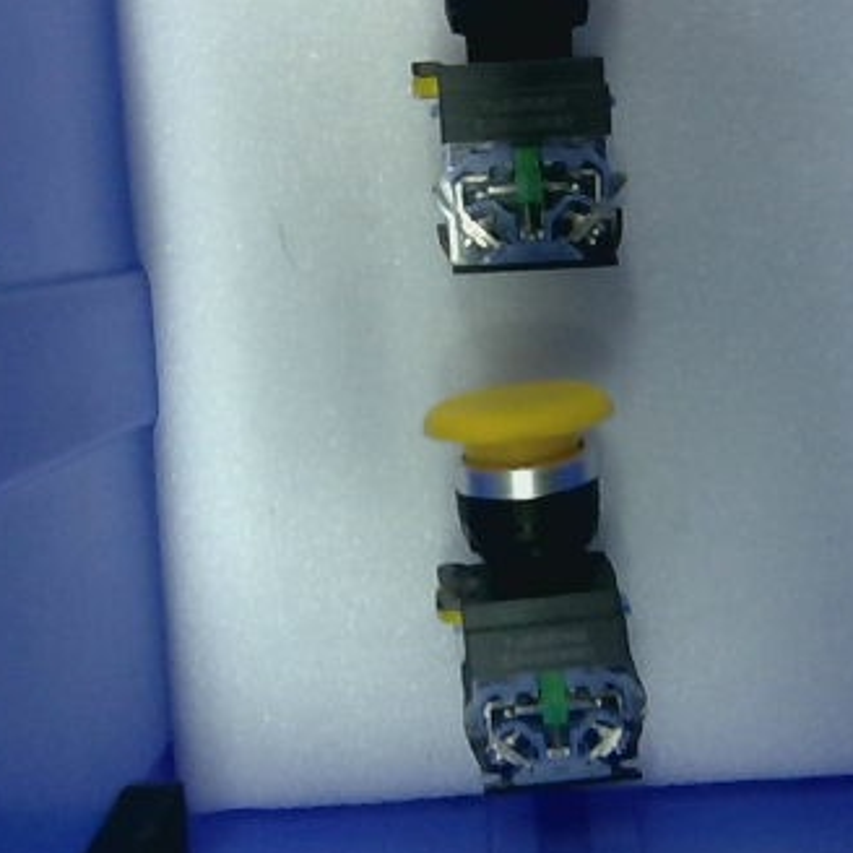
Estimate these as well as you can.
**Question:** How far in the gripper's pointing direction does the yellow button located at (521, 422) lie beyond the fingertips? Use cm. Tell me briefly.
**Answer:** About 7.7 cm.

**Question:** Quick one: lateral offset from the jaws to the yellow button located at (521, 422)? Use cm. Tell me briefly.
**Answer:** Best guess: 0.4 cm left.

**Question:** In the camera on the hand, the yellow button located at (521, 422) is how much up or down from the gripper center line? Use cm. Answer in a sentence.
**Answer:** Shift 4.0 cm up to line up.

